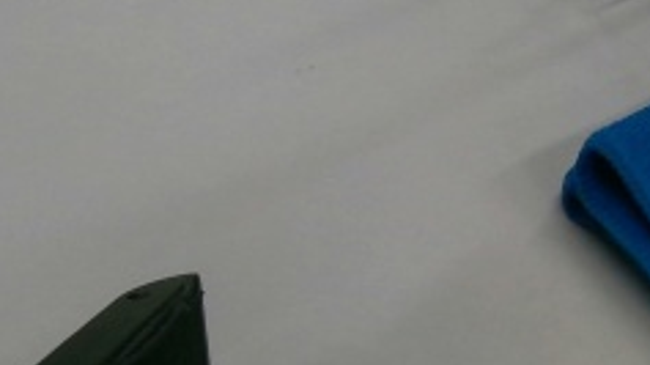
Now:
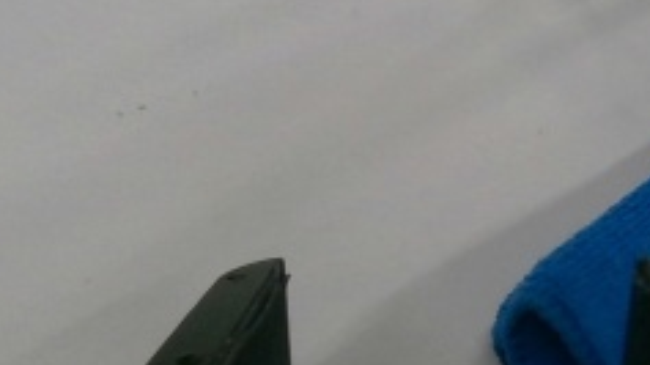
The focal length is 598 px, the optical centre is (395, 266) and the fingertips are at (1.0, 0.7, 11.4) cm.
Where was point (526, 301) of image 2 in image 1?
[591, 146]
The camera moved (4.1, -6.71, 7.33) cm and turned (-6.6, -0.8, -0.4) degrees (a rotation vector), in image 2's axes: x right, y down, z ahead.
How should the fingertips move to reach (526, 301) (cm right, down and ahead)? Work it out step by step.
Match in image 1: (591, 146)
Lens distortion: small
Corrected for the turn = (591, 146) rotated by (6.6, 0.8, 0.4) degrees = (608, 73)
Disparity in y = 73 − 301 = -228 px
Pixels from centre = 73 − 266 = -193 px
Depth = (focal length × move down − pixels from centre × move ahead) ÷ disparity = (598 × (-6.71) − (-193) × 7.33) ÷ (-228) = (-4012.58 − (-1414.69)) ÷ (-228) = -2597.89 ÷ (-228) = 11.4 cm
Right of the camera = (x − centre x) × depth ÷ focal length = (526 − 395) × 11.4 ÷ 598 = 2.5 cm
Down from the camera = (y − centre y) × depth ÷ focal length = (301 − 266) × 11.4 ÷ 598 = 0.7 cm
Offset = (right, down, depth) − fingertips = (2.5, 0.7, 11.4) − (1.0, 0.7, 11.4) = (1.5, 0.0, 0.0) cm
Is that point where the fingertips would close? yes
